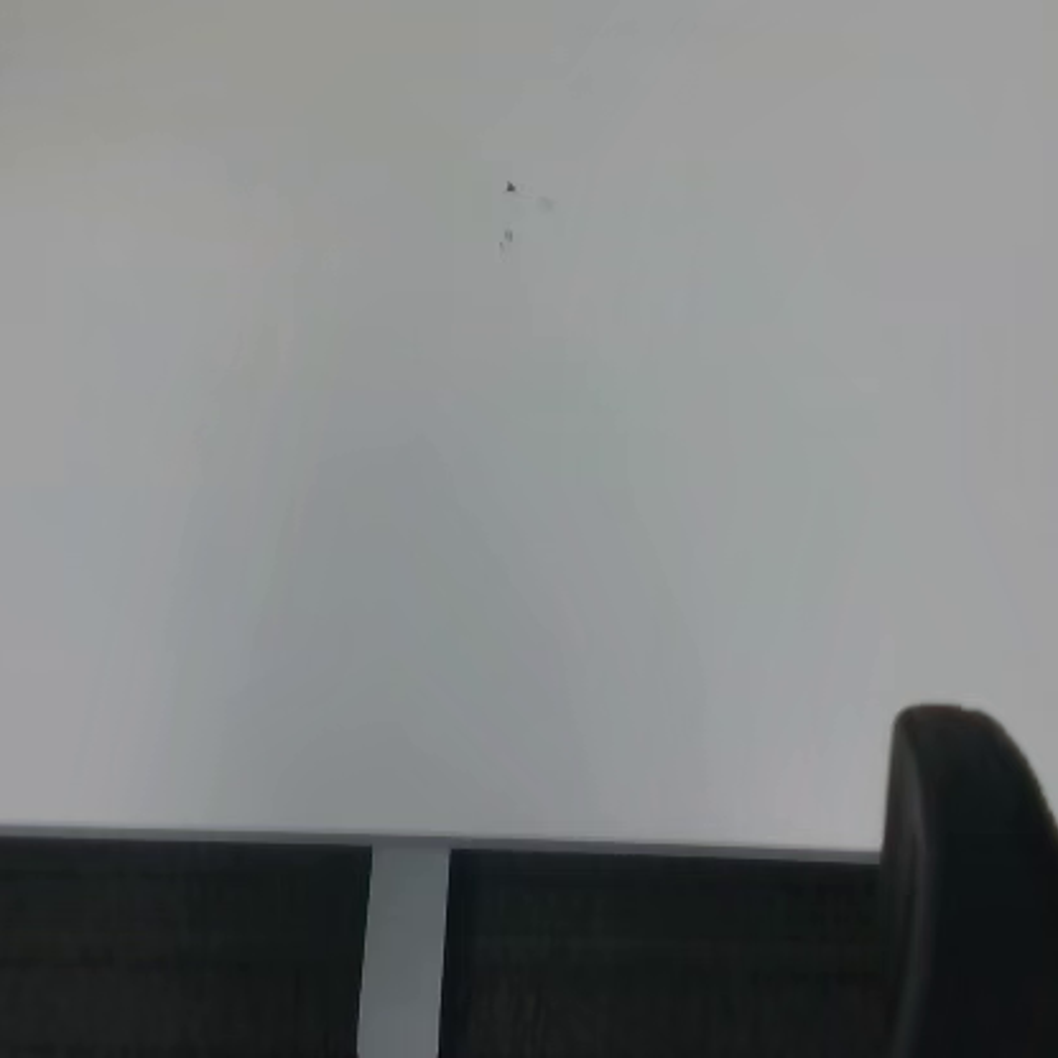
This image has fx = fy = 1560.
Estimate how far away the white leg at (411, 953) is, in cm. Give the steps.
Real span: about 5.9 cm
Edge pixels: (365, 950), (441, 955)
Span in pixels = sqrt((441 - 365)^2 + (955 - 950)^2) = 76 px
Distance from the camera = focal length * real span / span in pixels = 1560 * 5.9 / 76 = 121.1 cm
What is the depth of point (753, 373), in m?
0.54
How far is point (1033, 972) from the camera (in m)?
0.09
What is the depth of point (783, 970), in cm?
120.9
